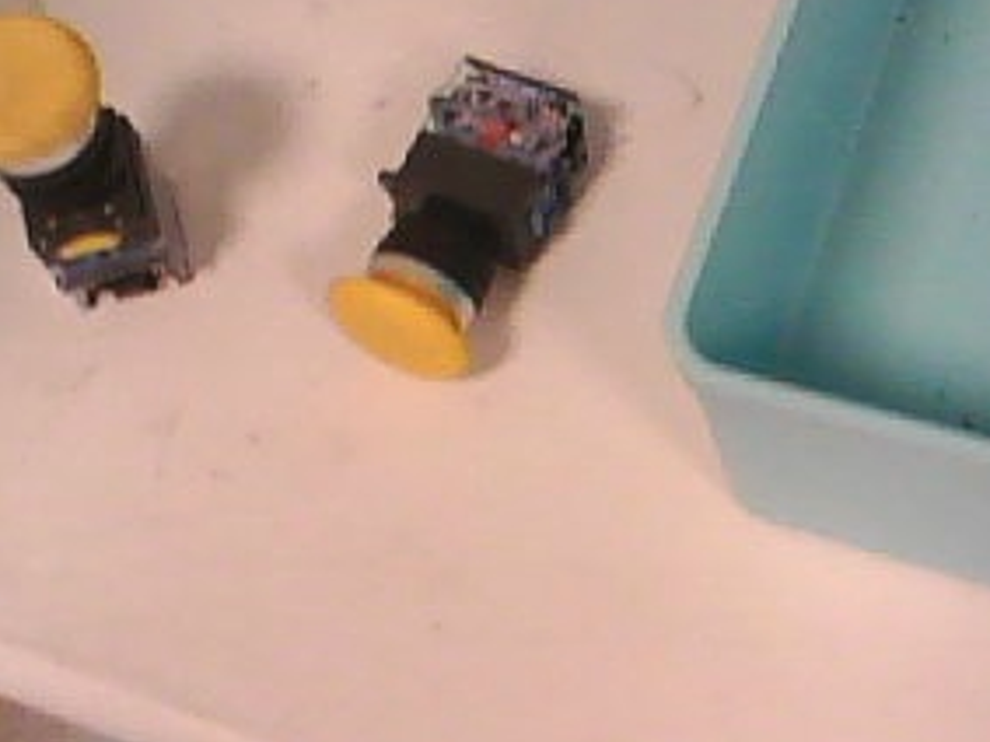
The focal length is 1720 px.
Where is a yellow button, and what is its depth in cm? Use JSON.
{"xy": [8, 85], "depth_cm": 38.5}
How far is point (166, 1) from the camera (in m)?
0.473
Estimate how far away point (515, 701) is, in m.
0.408
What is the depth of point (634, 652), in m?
0.411
